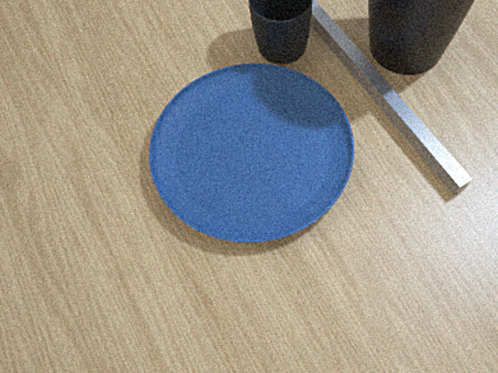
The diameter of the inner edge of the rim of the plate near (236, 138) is 148 mm.
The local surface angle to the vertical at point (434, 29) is 6°.
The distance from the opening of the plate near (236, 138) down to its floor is 9 mm.
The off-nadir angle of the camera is 26°.
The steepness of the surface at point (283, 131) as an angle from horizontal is 0°.
